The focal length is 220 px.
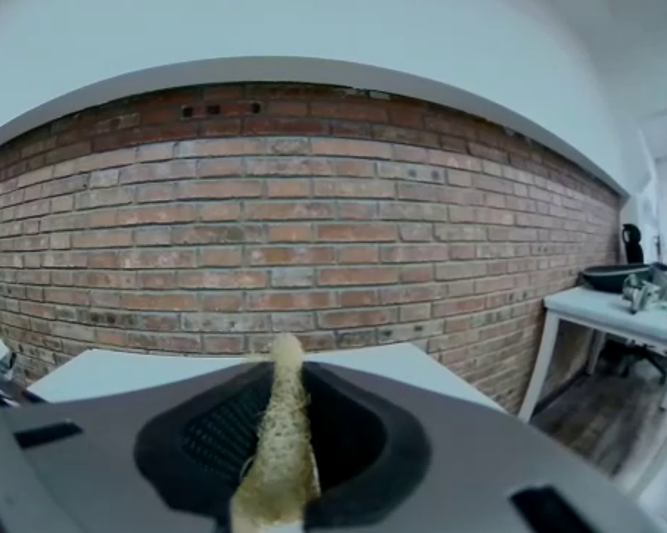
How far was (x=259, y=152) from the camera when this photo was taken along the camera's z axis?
0.509m

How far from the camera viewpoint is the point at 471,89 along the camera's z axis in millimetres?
512

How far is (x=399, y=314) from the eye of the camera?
2.162ft

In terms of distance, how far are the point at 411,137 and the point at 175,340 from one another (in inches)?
35.60

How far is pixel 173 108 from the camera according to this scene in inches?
16.70

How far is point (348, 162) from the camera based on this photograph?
575mm

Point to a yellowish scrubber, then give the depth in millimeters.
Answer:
(274, 451), 80 millimeters

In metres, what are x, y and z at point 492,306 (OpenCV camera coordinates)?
(0.596, 0.154, 0.772)

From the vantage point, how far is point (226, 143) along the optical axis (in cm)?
48.2

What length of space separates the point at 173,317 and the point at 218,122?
54.2cm

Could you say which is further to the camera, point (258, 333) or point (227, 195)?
point (258, 333)

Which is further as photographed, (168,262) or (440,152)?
(440,152)

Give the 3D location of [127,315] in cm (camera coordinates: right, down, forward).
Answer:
(-55.7, 15.0, 44.8)

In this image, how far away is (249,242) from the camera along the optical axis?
1.725 feet

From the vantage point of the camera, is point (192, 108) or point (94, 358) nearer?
point (94, 358)

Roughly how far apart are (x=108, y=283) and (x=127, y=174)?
31.5 centimetres

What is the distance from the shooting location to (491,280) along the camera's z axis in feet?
2.479

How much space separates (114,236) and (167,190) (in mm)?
205
